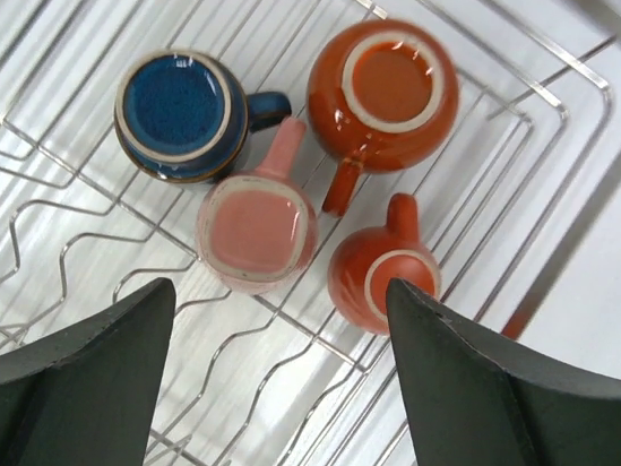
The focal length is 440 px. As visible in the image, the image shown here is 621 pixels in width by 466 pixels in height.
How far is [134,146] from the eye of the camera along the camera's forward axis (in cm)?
19.3

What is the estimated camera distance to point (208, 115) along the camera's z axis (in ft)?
0.628

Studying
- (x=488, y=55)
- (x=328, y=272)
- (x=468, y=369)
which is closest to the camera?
(x=468, y=369)

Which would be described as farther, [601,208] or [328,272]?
[601,208]

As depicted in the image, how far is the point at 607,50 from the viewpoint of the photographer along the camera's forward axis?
1.026ft

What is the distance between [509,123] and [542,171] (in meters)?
0.040

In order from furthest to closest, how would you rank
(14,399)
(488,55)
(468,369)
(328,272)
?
(488,55), (328,272), (468,369), (14,399)

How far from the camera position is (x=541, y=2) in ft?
1.006

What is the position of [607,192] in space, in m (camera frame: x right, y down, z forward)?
(0.209, -0.028, 0.317)

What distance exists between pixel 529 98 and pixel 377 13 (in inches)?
4.76

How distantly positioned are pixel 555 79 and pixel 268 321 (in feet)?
0.846

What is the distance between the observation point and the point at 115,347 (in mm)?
96

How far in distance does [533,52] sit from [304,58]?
6.24 inches

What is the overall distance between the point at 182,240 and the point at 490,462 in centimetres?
24.1

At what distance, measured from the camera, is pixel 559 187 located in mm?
314

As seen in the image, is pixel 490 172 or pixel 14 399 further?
pixel 490 172

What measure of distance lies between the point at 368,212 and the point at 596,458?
0.815ft

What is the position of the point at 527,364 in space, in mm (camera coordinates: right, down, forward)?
(39, 24, 81)

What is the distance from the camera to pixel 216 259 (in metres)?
0.185

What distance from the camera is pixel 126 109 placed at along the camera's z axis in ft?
0.624

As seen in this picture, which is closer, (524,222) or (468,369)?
(468,369)

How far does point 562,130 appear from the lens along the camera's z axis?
31.3 centimetres

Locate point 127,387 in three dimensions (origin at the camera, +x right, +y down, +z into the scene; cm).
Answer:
(-4.4, 3.7, 10.4)
